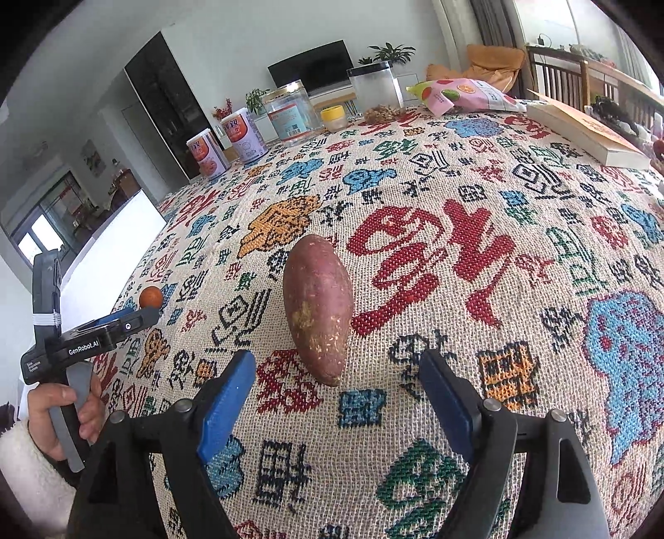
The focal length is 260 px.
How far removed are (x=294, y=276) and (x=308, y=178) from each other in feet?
0.71

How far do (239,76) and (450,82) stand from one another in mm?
3043

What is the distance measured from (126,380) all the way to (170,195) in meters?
0.70

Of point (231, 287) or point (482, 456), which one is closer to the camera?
point (482, 456)

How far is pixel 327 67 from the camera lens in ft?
6.54

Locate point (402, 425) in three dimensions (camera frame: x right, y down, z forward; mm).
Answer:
(31, 66, 104)

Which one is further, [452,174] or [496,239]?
[452,174]

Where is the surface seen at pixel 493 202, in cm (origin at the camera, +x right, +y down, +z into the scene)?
(13.1, -6.9, 17.6)

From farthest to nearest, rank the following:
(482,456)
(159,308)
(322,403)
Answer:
(159,308)
(322,403)
(482,456)

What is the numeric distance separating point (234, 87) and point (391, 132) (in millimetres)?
3104

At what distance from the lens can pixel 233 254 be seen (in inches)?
9.90

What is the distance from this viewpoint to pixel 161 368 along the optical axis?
0.18 metres

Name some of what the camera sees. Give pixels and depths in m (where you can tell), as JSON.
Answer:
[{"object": "reddish-brown sweet potato", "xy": [318, 305], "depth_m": 0.128}, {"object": "book", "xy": [580, 127]}, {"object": "snack bag", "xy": [460, 95], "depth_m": 0.304}]

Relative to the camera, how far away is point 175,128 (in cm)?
246.4

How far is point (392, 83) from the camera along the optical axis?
339 millimetres

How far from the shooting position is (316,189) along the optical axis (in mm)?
284

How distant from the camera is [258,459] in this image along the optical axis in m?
0.11

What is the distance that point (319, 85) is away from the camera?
2.17 metres
